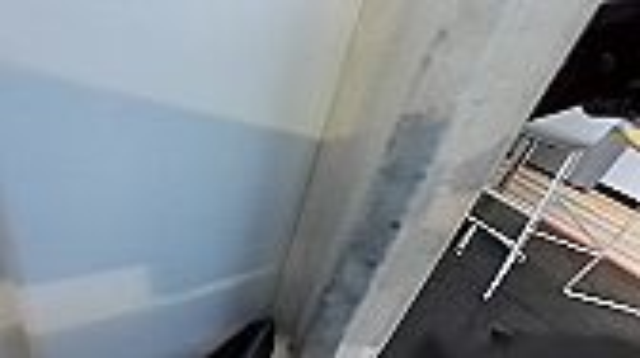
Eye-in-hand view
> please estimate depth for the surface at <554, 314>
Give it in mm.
1653 mm
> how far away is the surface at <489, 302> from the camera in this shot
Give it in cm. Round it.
163 cm
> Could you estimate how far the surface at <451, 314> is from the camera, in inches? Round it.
60 in
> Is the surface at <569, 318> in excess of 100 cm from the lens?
yep
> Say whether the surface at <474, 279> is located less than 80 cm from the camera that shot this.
nope
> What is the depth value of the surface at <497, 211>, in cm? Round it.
232 cm
